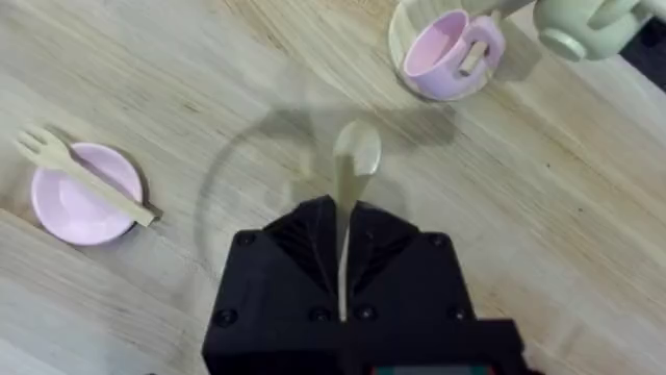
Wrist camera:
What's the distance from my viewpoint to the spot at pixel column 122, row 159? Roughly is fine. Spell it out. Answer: twenty-nine centimetres
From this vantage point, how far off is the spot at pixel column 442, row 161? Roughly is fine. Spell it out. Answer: thirty-four centimetres
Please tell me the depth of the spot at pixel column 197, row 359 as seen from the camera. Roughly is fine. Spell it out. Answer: thirty-two centimetres
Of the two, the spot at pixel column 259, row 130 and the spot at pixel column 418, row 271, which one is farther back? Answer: the spot at pixel column 259, row 130
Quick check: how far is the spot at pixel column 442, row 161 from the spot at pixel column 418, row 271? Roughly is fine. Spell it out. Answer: twenty-three centimetres
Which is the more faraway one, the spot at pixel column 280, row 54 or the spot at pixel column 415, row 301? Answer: the spot at pixel column 280, row 54
